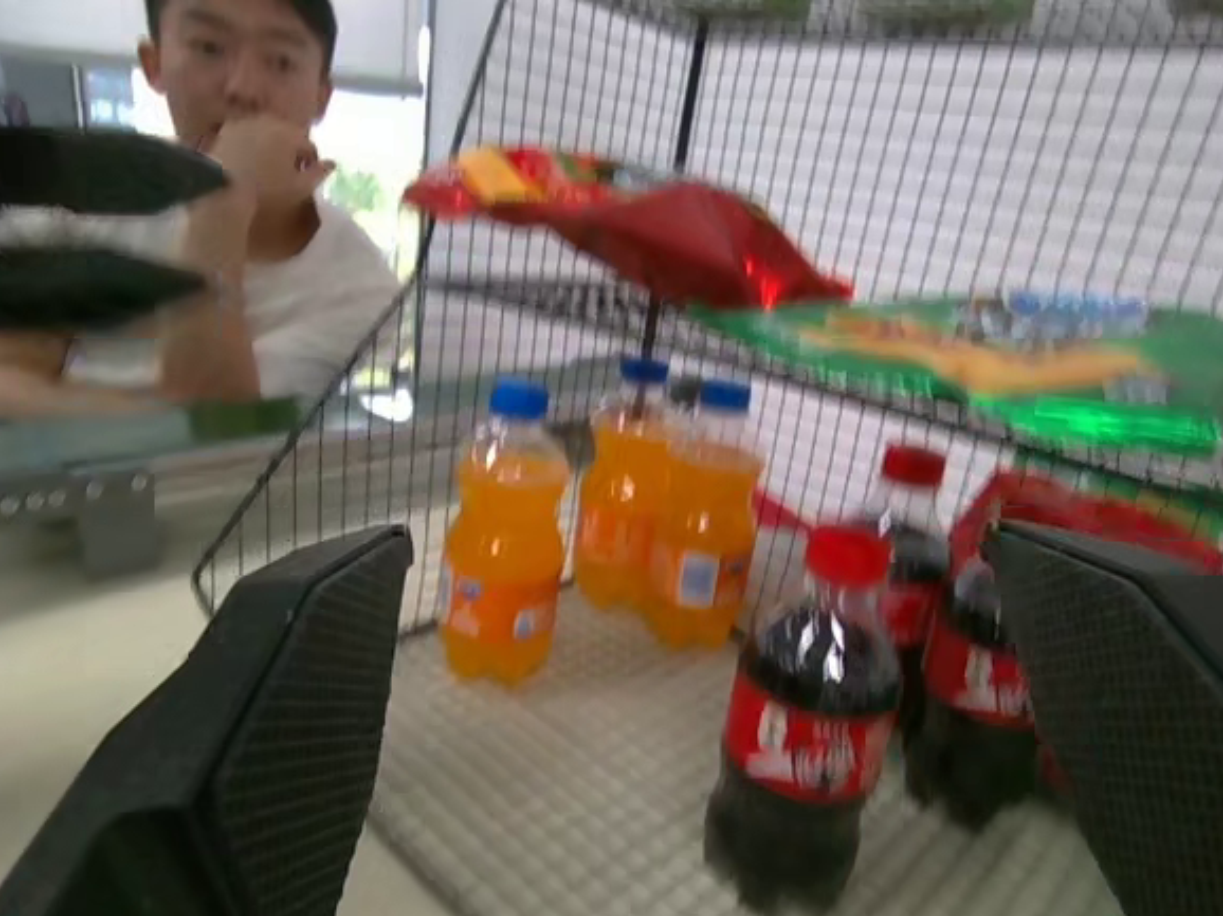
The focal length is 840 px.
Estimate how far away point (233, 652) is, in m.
0.068
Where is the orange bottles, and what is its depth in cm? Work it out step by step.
Pixel: (504, 532)
Edge pixels: (487, 677), (528, 383)
Span in the image = sqrt((528 - 487)**2 + (677 - 383)**2) = 297 px
Real span ~ 15.1 cm
Distance from the camera = focal length * real span / span in the image = 840 * 15.1 / 297 = 42.7 cm
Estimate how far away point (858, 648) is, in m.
0.311
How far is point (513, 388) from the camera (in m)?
0.413
